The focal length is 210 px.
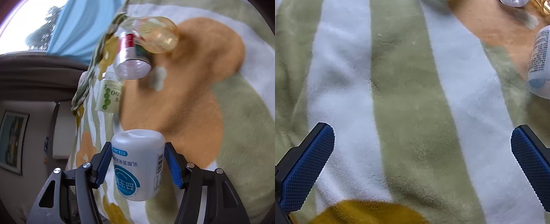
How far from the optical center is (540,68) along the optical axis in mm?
193

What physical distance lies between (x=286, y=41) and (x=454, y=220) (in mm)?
262

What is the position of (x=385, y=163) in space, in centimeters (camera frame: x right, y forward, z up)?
(-2.3, 18.1, -4.6)

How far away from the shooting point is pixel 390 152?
186 mm

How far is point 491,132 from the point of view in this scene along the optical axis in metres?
0.21

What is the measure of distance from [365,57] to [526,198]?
0.23m

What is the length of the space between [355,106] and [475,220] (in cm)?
15.6

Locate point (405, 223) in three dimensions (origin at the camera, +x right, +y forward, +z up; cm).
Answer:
(-0.7, 16.4, -9.7)

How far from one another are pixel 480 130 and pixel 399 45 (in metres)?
0.13

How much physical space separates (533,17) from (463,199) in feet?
1.05

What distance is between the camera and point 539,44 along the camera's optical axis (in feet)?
0.66

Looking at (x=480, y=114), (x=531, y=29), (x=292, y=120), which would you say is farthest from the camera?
(x=531, y=29)

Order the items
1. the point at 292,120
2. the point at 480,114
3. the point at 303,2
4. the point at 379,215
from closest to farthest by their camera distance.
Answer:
the point at 379,215
the point at 292,120
the point at 480,114
the point at 303,2

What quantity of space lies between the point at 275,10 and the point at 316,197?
0.823ft

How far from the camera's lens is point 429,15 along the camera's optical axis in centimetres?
26.4

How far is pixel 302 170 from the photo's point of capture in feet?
0.27

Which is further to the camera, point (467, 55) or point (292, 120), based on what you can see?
point (467, 55)

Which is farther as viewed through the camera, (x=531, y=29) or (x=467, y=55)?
(x=531, y=29)

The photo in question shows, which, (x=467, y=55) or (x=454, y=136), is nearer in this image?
(x=454, y=136)

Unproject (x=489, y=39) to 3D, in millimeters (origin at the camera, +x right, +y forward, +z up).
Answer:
(105, 262, 95)

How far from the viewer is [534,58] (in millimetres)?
206

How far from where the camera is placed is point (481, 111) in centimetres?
21.6

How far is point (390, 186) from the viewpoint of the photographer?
174 millimetres
